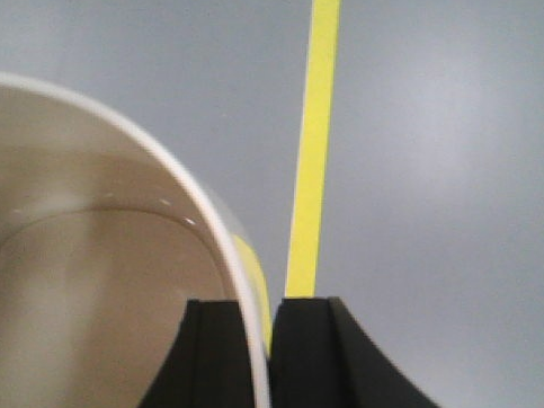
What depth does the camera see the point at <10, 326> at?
7.5 inches.
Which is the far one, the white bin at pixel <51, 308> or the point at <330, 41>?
The point at <330, 41>.
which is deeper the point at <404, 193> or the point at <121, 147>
The point at <404, 193>.
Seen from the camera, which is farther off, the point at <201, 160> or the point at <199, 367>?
The point at <201, 160>.
